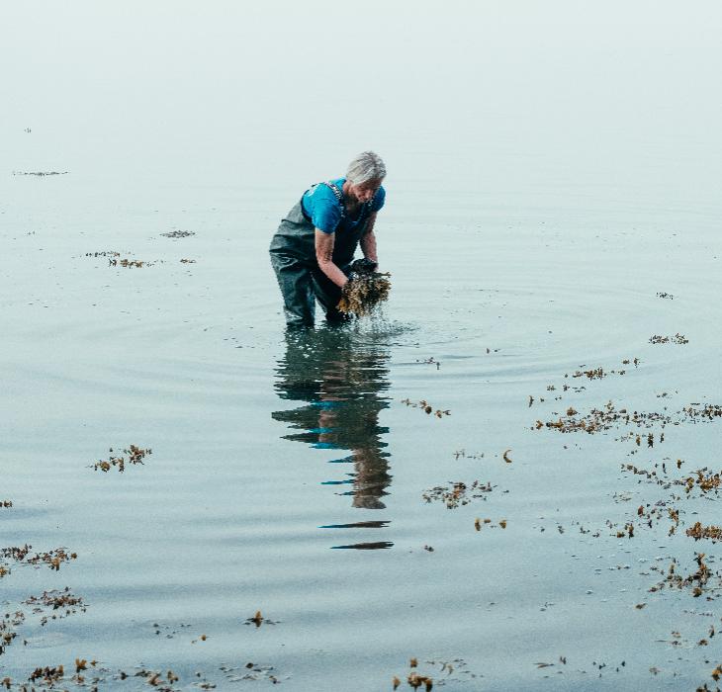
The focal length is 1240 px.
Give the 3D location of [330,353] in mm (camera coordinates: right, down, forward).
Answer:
(-374, 92, 15336)

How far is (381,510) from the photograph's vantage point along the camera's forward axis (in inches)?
396

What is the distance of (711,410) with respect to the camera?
12930mm

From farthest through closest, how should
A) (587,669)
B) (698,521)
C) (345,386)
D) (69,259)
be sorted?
(69,259) > (345,386) > (698,521) > (587,669)

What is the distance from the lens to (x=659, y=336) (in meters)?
16.6

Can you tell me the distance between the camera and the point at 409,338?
53.8 ft

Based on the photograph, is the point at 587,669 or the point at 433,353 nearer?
the point at 587,669

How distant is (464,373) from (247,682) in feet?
25.2

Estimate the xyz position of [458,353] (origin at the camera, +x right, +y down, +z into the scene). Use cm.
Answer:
(122, 9, 1554)

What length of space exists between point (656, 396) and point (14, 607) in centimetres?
777

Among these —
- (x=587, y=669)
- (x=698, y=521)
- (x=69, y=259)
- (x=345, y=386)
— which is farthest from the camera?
(x=69, y=259)

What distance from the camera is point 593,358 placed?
15.4 m

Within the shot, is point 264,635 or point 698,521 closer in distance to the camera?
point 264,635

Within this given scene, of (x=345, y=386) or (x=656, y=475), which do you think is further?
(x=345, y=386)

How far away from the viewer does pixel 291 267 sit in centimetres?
1538

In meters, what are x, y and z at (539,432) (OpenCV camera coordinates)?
(1.78, 0.86, 12.30)

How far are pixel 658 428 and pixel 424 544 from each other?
3.97 metres

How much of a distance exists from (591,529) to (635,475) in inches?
55.4

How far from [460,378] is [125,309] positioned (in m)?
6.09

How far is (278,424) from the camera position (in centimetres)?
1255

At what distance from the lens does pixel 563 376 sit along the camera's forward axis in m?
14.5

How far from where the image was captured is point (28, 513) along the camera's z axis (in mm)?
10109

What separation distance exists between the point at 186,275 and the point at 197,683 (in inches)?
567
